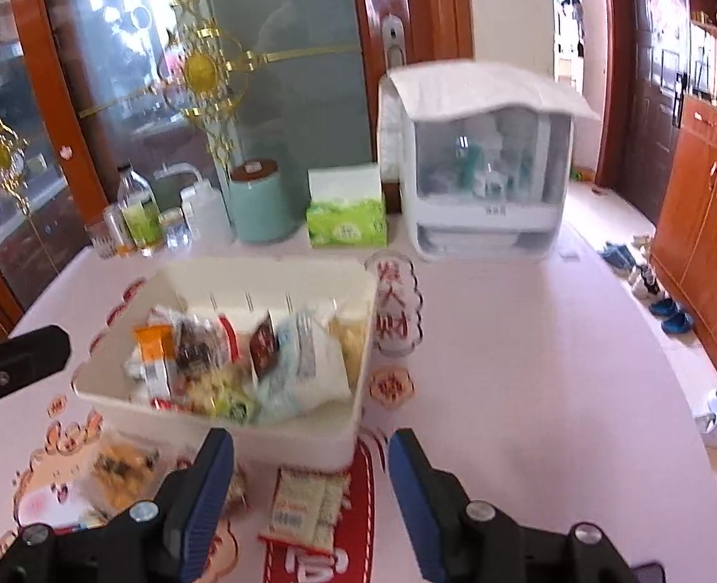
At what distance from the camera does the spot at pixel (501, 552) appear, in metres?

0.061 m.

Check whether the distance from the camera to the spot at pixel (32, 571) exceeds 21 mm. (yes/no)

Yes.

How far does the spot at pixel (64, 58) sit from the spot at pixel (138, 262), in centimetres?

50.5 cm.

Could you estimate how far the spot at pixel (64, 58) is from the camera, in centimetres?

51.4 cm.

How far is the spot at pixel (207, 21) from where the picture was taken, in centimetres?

52.5 cm.

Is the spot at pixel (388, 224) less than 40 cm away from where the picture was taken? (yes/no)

No.

